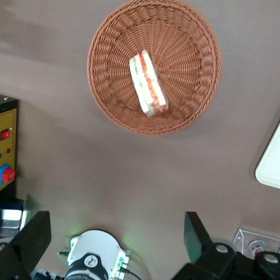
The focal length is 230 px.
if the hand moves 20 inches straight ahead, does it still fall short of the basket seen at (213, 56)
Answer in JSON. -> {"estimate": false}
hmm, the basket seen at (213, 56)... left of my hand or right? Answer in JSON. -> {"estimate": "right"}
